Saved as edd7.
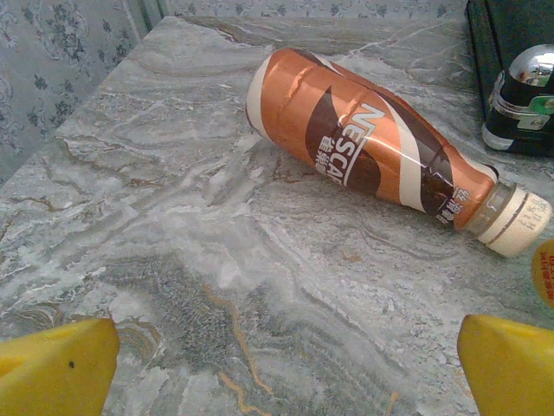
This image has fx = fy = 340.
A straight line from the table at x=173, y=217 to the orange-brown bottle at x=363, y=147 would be 119 mm long.
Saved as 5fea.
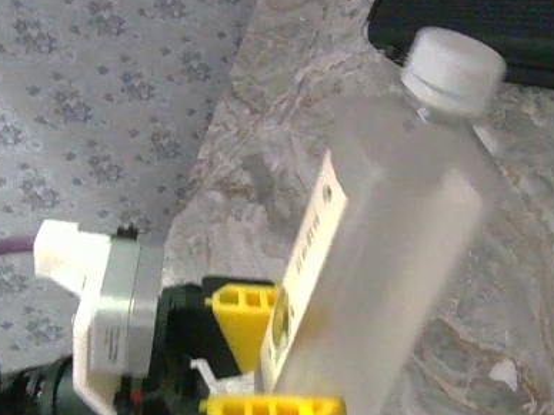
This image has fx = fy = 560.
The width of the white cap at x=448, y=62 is 31 mm.
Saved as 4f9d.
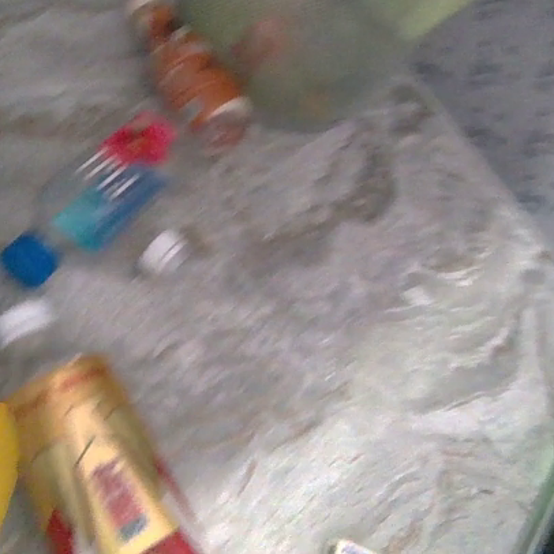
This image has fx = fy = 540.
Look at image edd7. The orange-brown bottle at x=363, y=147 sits 169 mm from the camera.
